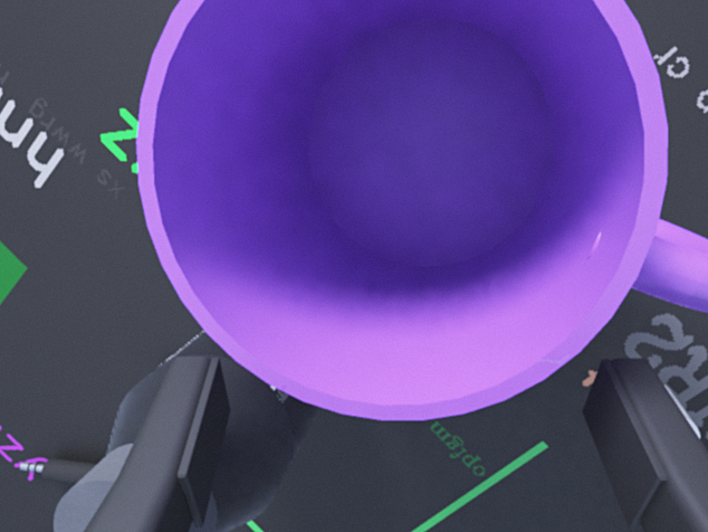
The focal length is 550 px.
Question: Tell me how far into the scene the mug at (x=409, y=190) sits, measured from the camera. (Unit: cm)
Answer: 18.0 cm from the camera.

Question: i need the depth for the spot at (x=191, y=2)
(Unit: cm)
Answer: Estimated at 8.5 cm.

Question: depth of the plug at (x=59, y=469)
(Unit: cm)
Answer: It's 23.8 cm away.

